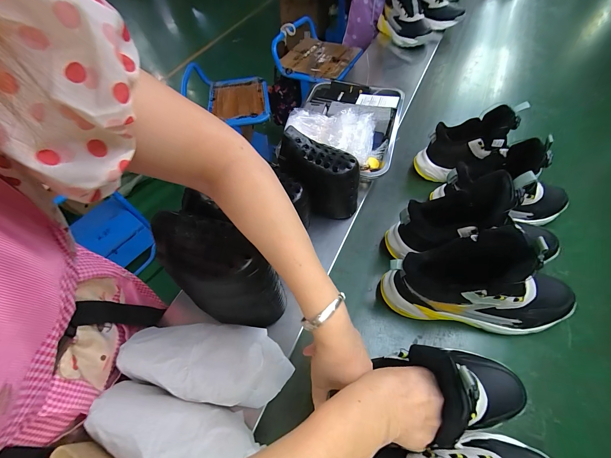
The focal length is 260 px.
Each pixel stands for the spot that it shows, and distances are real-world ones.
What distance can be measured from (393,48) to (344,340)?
1086 millimetres

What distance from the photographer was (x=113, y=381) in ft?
1.194

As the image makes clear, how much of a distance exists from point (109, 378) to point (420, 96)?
1.006m

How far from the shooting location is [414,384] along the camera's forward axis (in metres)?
0.266

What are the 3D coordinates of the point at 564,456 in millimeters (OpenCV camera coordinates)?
(346, 305, 348)

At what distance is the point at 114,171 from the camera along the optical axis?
172 millimetres

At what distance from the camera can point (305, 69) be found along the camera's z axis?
1180 millimetres

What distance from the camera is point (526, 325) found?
40.5 centimetres

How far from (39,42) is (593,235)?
2.734 feet

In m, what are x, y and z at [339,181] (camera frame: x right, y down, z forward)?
(0.059, -0.082, 0.449)

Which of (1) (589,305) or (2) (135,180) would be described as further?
(2) (135,180)

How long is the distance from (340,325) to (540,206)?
49.9 centimetres

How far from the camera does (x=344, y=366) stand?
0.273 m

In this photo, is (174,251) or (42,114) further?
(174,251)

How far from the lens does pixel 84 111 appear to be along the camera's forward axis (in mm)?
143

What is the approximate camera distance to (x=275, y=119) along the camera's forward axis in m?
1.456

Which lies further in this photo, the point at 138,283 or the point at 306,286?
the point at 138,283

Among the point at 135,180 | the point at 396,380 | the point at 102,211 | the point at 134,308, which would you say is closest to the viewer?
the point at 396,380

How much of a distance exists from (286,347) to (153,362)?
19.0 cm

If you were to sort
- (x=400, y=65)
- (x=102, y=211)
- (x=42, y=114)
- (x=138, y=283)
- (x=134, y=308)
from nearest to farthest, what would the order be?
(x=42, y=114) < (x=134, y=308) < (x=138, y=283) < (x=400, y=65) < (x=102, y=211)

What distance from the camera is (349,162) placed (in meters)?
0.442

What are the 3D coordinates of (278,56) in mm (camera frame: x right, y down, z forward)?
(-128, -809, 1218)

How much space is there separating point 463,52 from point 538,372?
1.051 meters
